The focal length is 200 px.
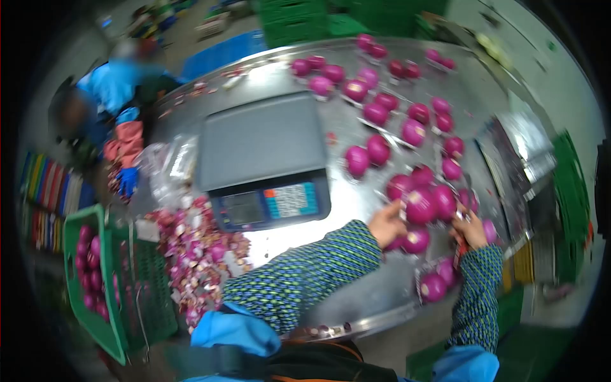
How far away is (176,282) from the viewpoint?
435 millimetres

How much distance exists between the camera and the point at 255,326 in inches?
6.89

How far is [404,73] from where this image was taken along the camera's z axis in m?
0.61

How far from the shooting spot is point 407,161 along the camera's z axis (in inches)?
21.24

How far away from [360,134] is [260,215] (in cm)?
39.3

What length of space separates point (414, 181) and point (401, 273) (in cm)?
24.0

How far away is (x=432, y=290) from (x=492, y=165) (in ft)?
1.74

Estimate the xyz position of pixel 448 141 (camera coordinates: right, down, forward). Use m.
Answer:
(0.434, -0.150, 0.503)

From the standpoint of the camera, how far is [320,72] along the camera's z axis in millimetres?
649

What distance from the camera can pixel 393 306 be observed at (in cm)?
45.2

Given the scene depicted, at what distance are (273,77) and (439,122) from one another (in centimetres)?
66.1

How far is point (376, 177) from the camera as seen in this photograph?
0.56 m

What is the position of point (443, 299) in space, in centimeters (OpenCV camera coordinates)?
(33.4, 28.3, 35.7)

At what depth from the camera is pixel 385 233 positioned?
12.28 inches

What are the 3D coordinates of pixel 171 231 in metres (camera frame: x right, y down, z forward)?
(-0.457, 0.138, 0.496)

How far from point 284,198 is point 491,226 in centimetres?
63.6

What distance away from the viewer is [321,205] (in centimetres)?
48.2

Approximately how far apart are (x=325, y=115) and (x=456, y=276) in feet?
2.08
